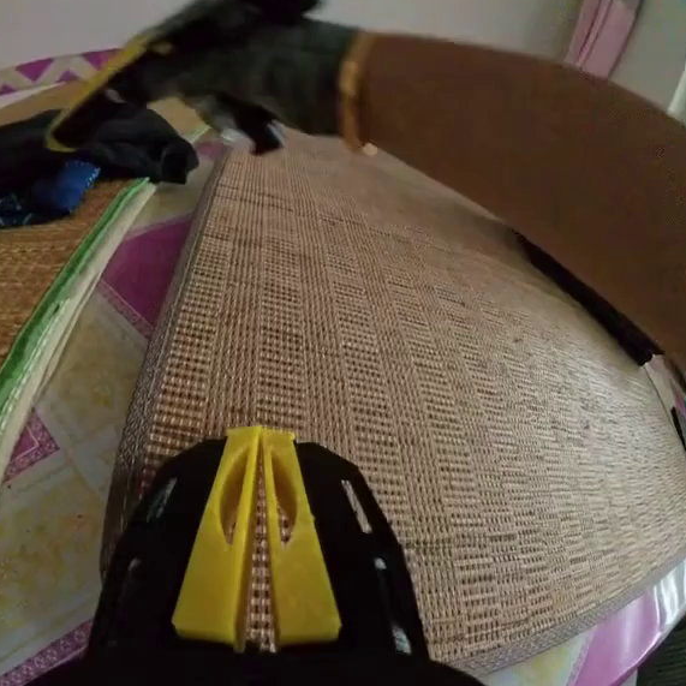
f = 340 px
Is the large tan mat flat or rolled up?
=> Laid out flat
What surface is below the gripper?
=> A tan woven mat lies on a purple and cream patterned surface.
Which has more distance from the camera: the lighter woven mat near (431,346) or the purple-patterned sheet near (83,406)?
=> the lighter woven mat
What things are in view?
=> In view are woven mats, dark and blue cloth, a patterned covering, an arm, and black and yellow grippers.
